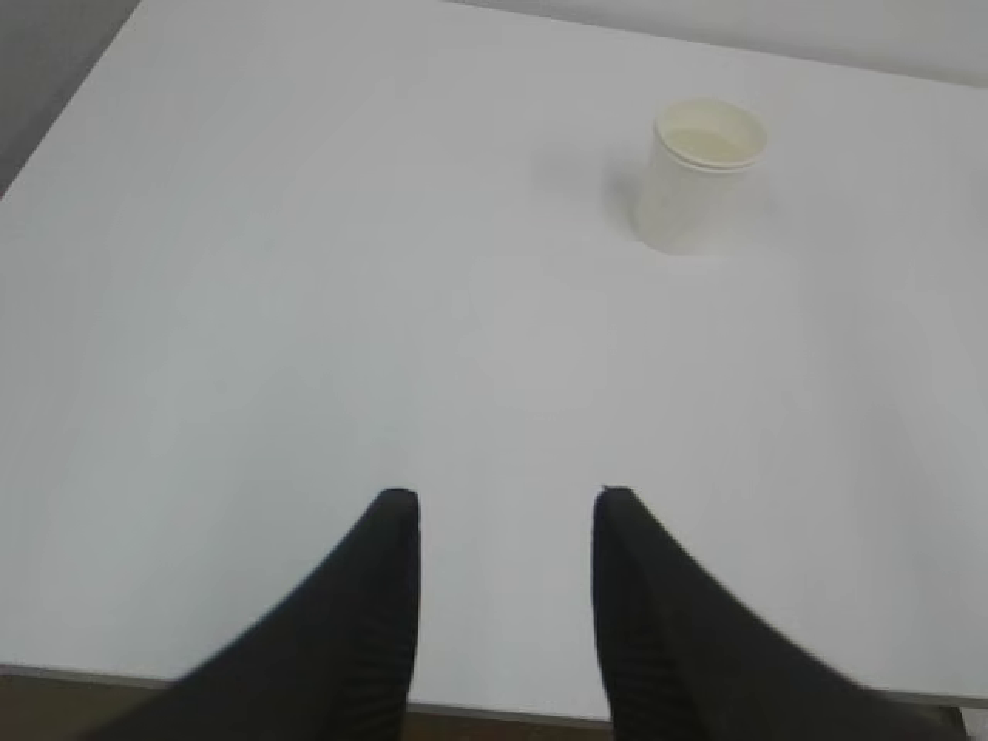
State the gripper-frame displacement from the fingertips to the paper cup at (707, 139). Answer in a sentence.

In the end effector's own frame, reaching the paper cup at (707, 139) takes a move of 0.14 metres to the right, 0.02 metres up and 0.42 metres forward.

